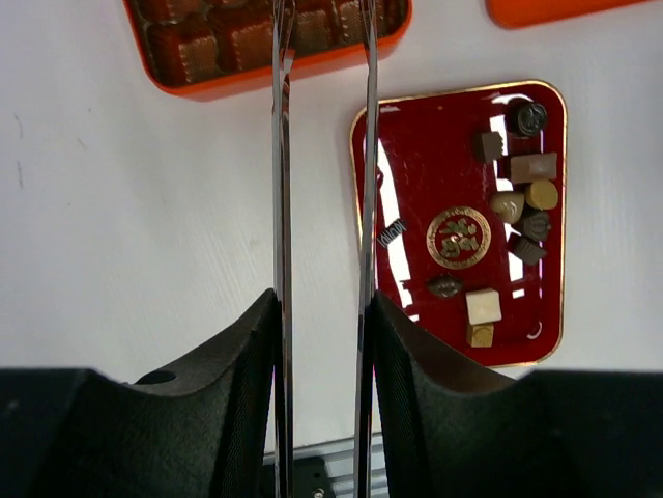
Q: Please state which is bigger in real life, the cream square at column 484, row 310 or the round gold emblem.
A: the round gold emblem
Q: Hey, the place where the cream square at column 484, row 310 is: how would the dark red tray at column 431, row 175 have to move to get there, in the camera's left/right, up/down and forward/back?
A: 0.05 metres to the right, then 0.11 metres down, then 0.01 metres forward
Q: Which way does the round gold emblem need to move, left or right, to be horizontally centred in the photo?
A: left
